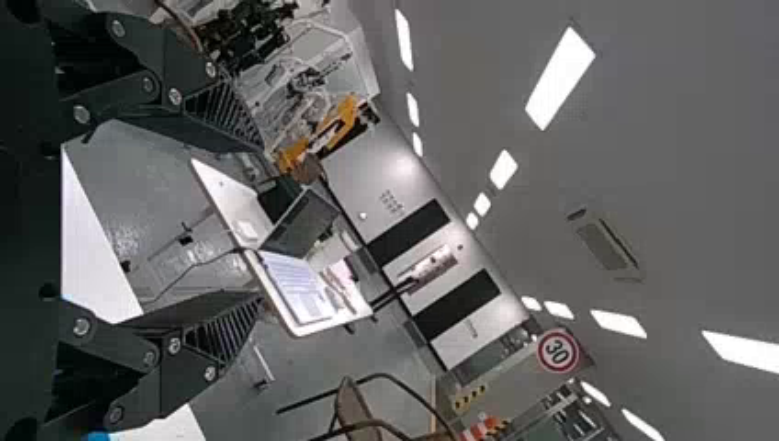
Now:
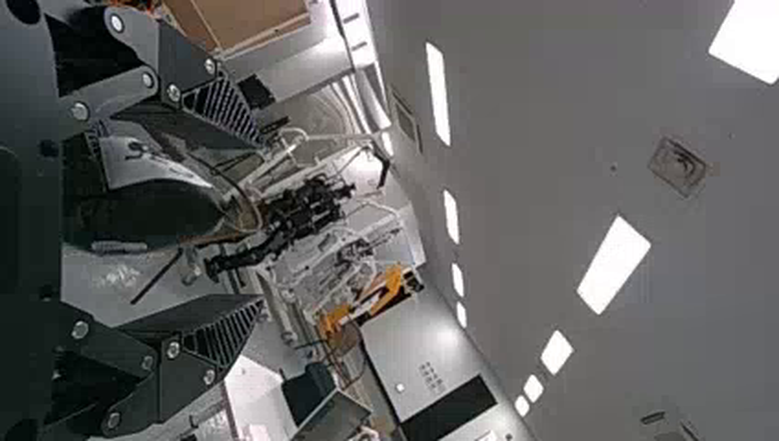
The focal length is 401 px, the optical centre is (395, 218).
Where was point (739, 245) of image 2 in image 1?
[672, 49]
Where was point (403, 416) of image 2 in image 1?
[367, 238]
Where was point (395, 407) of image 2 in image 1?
[360, 231]
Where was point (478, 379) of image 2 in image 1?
[434, 202]
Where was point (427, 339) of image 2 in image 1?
[386, 169]
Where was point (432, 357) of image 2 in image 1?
[392, 185]
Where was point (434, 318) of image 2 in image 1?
[391, 149]
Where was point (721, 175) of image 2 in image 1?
out of view
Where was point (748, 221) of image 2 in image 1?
[685, 23]
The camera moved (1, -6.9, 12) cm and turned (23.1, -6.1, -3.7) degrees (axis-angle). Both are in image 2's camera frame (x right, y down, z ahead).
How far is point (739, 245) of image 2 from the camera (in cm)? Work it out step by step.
Match in image 1: (672, 49)
Lens distortion: small
Without the rotation = (672, 49) rotated by (-23.1, 6.1, 3.7) degrees = (721, 233)
Disparity in x = 721 - 739 = -18 px
Pixels from centre = 721 - 395 = 326 px
Depth = (focal length × move right - pixels from centre × move ahead) / disparity = (401 × 1 - 326 × 12) / (-18) = (401 - 3912) / (-18) = -3511 / (-18) = 195.1 cm
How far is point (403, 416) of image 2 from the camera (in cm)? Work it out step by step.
Match in image 1: (367, 238)
Lens distortion: small
Without the rotation = (367, 238) rotated by (-23.1, 6.1, 3.7) degrees = (403, 412)
Disparity in y = 412 - 416 = -4 px, too small to triangulate
Estimated depth ≈ 783.4 cm
